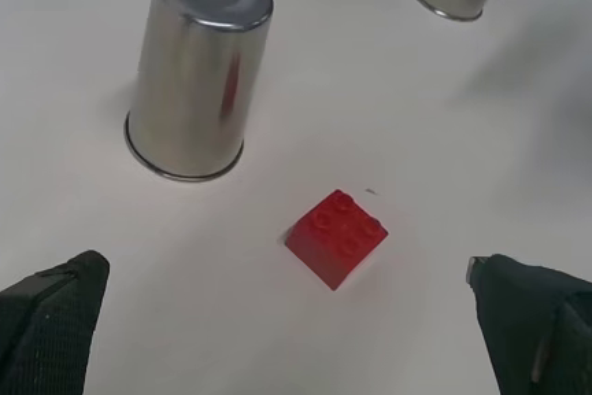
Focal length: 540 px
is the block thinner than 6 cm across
yes
